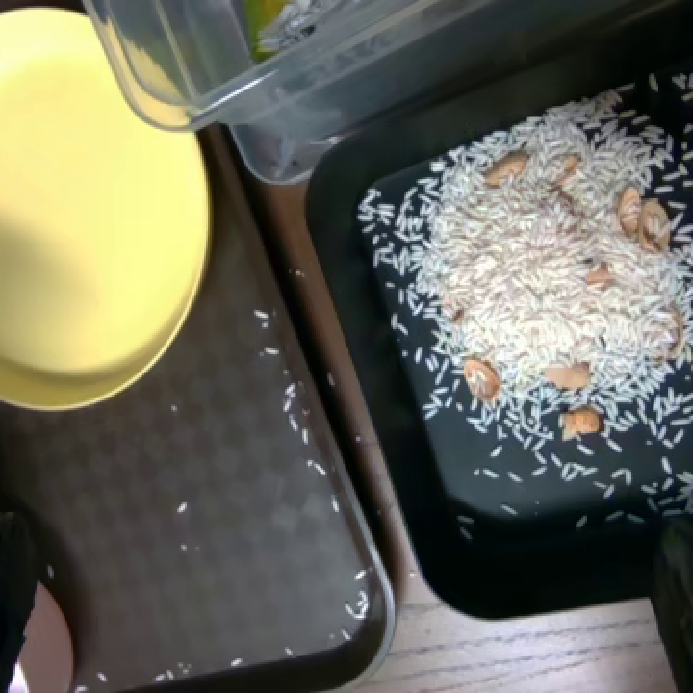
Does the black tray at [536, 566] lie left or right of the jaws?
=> Right.
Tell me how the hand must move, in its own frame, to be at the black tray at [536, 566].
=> 8.2 centimetres to the right, 11.9 centimetres down and 12.4 centimetres forward.
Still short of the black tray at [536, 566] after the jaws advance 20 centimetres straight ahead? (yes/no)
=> No.
